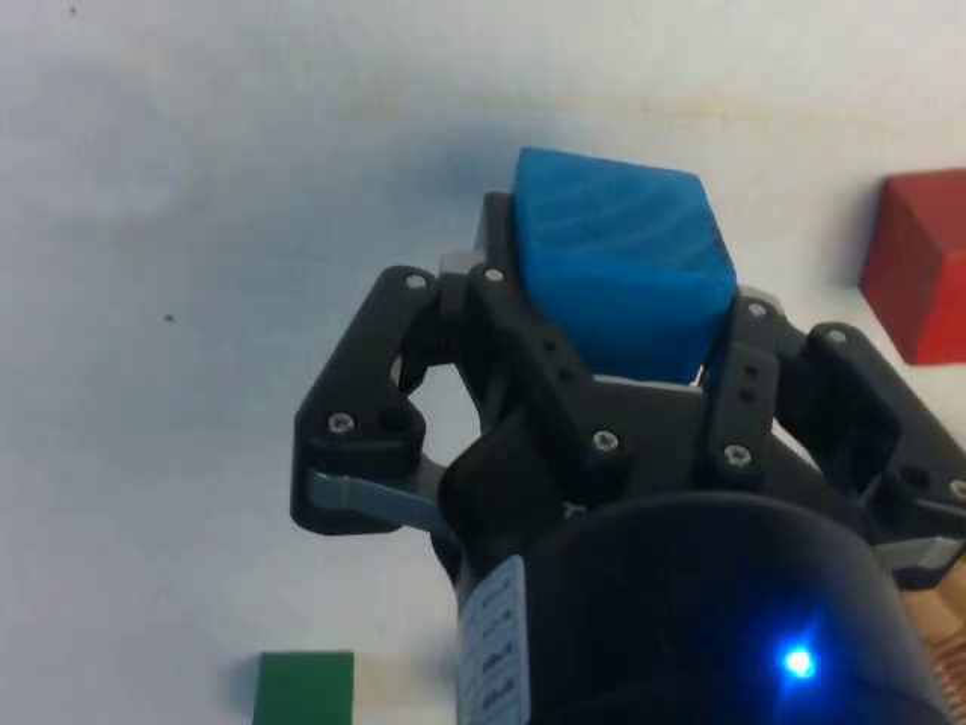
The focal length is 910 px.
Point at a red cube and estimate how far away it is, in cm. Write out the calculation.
Pixel: (913, 278)
Endpoints: (913, 174), (913, 363)
Apparent size = 363 - 174 = 189 px
True size ~ 6.4 cm
Depth = focal length * true size / apparent size = 910 * 6.4 / 189 = 30.8 cm
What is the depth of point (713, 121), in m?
0.300
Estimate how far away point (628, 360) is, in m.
0.194
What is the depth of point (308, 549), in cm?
43.8
